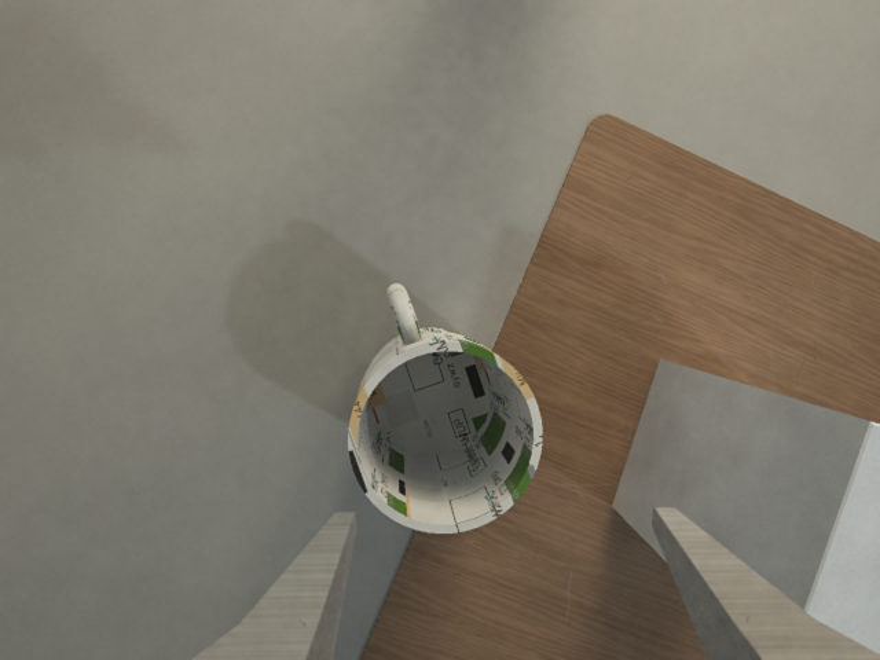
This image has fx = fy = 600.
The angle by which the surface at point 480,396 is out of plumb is 90°.
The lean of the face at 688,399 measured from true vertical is 0°.
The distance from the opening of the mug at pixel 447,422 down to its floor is 0.096 m.
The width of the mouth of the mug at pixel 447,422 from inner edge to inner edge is 0.076 m.
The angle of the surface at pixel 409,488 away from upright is 1°.
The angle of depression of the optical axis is 83°.
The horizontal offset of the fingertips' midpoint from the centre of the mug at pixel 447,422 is 0.016 m.
